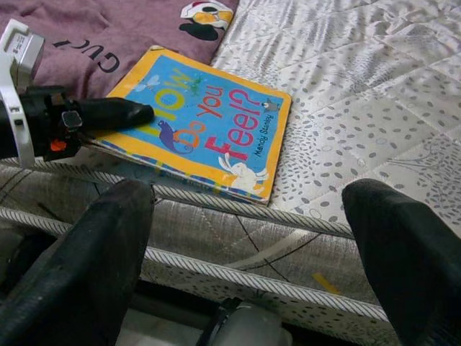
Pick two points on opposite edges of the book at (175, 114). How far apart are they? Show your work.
Actual size: about 18.9 cm
Opposite edges: (112, 91), (279, 153)
Apparent size = sqrt((279 - 112)^2 + (153 - 91)^2) = 178 px
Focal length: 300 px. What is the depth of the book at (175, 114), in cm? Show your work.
Depth = focal length * actual size / apparent size = 300 * 18.9 / 178 = 31.9 cm
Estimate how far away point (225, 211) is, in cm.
27.0
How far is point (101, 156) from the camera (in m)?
0.315
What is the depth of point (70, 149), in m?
0.252
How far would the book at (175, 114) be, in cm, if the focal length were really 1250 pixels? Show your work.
Depth = focal length * actual size / apparent size = 1250 * 18.9 / 178 = 132.7 cm
